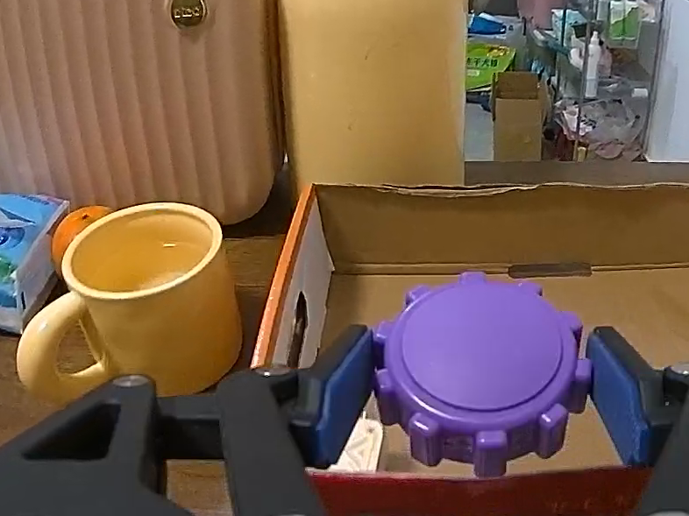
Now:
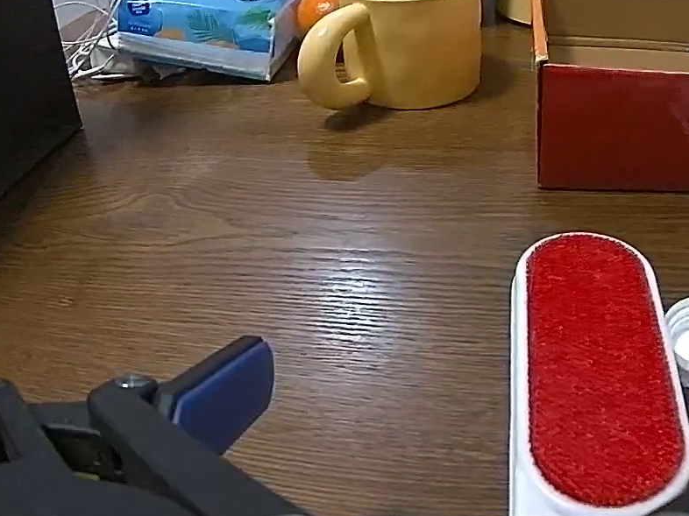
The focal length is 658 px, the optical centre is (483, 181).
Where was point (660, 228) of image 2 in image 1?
out of view
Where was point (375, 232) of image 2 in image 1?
out of view
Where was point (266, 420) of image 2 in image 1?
out of view
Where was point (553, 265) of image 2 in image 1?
out of view
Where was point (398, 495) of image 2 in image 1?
out of view
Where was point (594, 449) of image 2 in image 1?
out of view
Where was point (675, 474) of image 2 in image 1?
out of view
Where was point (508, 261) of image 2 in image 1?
out of view
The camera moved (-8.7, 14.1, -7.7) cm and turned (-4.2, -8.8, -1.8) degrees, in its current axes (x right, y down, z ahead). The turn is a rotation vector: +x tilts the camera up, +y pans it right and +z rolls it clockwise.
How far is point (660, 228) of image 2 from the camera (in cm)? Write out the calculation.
Same point in image 1: out of view, so can't triangulate
Estimated depth ≈ 31.7 cm
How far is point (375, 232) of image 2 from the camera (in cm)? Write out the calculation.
Same point in image 1: out of view, so can't triangulate
Estimated depth ≈ 31.6 cm
